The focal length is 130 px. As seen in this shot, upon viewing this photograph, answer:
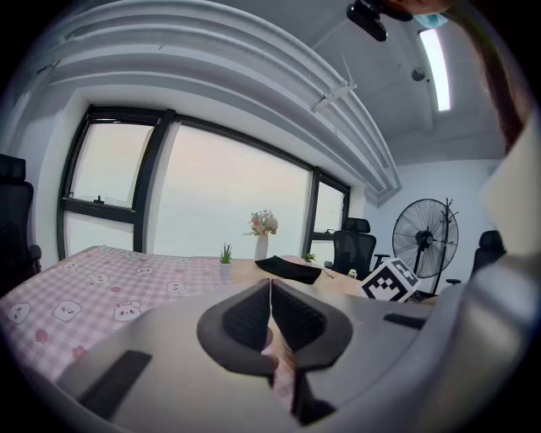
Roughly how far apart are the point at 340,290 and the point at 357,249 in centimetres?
108.1

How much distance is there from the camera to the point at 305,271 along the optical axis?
699 mm

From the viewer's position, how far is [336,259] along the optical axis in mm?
1364

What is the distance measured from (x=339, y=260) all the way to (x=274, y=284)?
1.564 metres

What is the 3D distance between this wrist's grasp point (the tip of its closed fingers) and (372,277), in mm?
163

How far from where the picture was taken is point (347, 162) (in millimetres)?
1523

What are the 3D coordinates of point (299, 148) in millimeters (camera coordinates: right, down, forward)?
(305, -697, 1206)

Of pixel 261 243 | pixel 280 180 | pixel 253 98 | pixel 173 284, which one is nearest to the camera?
pixel 173 284

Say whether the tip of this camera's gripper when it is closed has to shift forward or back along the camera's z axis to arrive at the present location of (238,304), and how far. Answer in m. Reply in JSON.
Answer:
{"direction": "back", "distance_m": 0.043}

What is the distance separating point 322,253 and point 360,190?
1.216m

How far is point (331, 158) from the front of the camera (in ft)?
4.279

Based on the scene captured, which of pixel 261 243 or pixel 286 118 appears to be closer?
pixel 261 243

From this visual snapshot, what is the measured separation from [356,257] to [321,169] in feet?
3.936

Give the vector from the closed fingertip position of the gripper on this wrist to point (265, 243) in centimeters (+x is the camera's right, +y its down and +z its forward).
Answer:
(-3.3, 11.1, 64.7)

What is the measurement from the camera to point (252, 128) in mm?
985

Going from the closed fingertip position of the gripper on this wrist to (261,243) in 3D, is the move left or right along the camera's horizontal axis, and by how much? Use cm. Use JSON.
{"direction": "left", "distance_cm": 5.8}

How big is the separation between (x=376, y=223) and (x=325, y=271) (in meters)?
2.535

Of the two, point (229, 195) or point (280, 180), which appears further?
point (280, 180)

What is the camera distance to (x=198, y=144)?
0.948m

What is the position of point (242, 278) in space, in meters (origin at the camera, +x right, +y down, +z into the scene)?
(-0.125, 0.282, 0.533)

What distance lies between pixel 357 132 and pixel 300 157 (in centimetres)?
68.5

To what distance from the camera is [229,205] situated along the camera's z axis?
1128 mm

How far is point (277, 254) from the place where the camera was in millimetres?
1411

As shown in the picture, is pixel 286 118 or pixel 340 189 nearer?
pixel 286 118

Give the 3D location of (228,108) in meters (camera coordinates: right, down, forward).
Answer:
(-0.307, -0.799, 0.758)

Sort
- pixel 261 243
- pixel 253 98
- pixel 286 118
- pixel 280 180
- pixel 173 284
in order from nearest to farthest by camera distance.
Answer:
pixel 173 284 < pixel 261 243 < pixel 253 98 < pixel 286 118 < pixel 280 180

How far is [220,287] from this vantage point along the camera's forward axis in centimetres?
42.1
